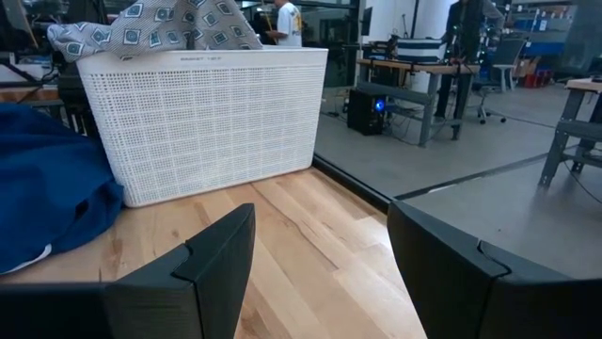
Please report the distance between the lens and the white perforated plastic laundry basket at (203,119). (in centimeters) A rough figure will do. I'd estimate 44 centimeters.
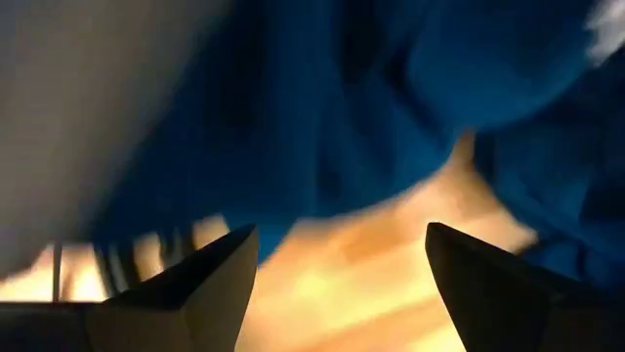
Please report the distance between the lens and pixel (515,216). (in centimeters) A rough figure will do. I'd estimate 24 centimeters.
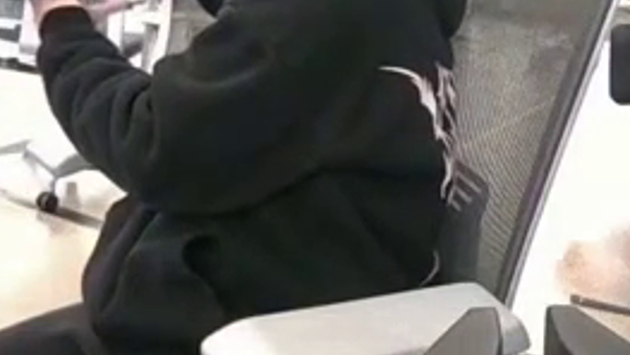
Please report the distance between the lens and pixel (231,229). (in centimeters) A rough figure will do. I'd estimate 53 centimeters.
